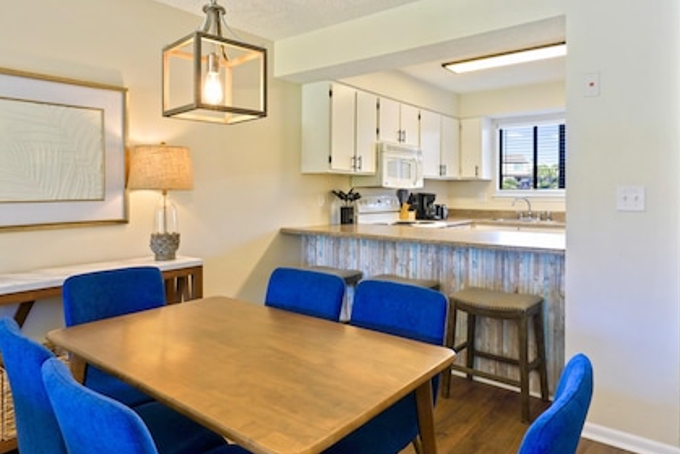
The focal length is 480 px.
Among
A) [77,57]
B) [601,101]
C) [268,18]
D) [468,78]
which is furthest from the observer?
[468,78]

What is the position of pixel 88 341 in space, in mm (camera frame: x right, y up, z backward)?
(-850, -382, -1722)

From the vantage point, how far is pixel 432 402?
1687 millimetres

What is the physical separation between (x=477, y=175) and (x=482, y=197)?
42 cm

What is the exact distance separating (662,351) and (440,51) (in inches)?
80.7

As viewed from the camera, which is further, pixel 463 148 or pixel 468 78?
pixel 463 148

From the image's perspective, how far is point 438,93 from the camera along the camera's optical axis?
17.7ft

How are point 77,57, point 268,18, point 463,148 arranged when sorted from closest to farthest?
1. point 77,57
2. point 268,18
3. point 463,148

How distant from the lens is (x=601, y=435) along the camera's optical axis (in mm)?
2399

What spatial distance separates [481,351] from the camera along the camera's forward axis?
121 inches

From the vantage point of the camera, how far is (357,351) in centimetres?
157

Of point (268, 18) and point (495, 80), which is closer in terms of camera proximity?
point (268, 18)

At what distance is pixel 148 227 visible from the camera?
10.3 feet

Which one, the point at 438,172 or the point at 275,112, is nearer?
the point at 275,112

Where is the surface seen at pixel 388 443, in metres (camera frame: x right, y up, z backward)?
(0.16, -0.69, -1.62)

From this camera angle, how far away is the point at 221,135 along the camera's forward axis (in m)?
3.47

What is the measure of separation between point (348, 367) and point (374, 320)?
1.73 ft

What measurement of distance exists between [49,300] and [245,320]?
4.70 ft

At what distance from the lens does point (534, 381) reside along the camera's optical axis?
115 inches

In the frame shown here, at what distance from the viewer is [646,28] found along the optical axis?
210cm

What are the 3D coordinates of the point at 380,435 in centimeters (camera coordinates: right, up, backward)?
(14, -68, -164)

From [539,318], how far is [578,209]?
2.25 feet

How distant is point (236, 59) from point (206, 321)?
1.05 meters
